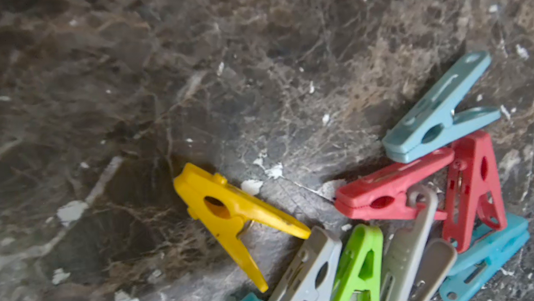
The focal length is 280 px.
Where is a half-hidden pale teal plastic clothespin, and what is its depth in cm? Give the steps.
Pixel: (496, 245)
Edges: (440, 296), (519, 216)
Apparent span = sqrt((519 - 440)^2 + (296 - 216)^2) = 112 px
True span ≈ 5.7 cm
Distance from the camera = focal length * true span / apparent span = 280 * 5.7 / 112 = 14.2 cm
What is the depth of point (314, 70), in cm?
10.9
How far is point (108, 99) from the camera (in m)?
0.092
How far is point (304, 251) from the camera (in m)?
0.120
